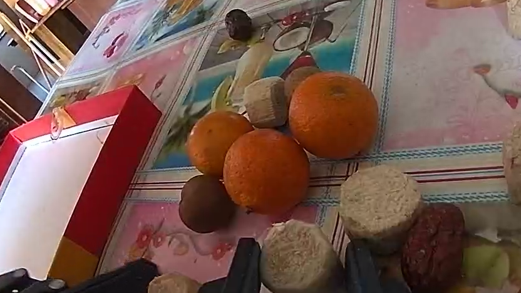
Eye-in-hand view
<question>One person says the date is left of the kiwi in the camera view; another says right. Which word did the correct person use: left or right? Answer in JSON.</question>
<answer>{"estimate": "right"}</answer>
<question>Would pulling the date toward the kiwi mean dragging it to the left in the image? Answer in JSON.</question>
<answer>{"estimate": "yes"}</answer>
<question>Dragging both straight at the camera, does the kiwi reach it before the date? Answer in JSON.</question>
<answer>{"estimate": "no"}</answer>
